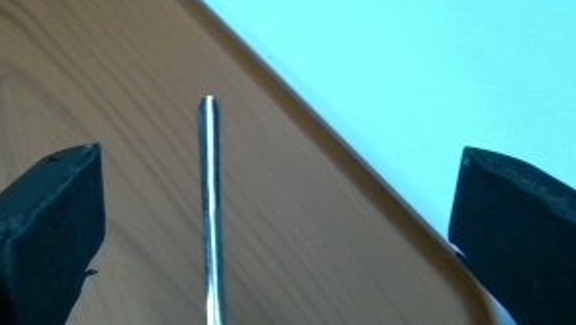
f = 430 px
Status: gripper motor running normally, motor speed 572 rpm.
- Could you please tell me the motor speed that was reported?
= The reported motor speed is 572 rpm.
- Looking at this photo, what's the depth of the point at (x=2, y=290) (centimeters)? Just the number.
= 5.8
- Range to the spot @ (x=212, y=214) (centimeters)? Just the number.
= 19.1
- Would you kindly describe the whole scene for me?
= A thin, shiny metal rod lies on a brown wood-grain surface, between two dark gripper fingers at the left and right edges. Beyond the surface's diagonal edge is a bright, pale turquoise area.
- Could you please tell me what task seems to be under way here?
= Possibly picking up a thin metal rod
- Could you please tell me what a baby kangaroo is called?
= A joey
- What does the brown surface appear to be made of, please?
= It appears to be made of wood, or something with a wood-grain finish.
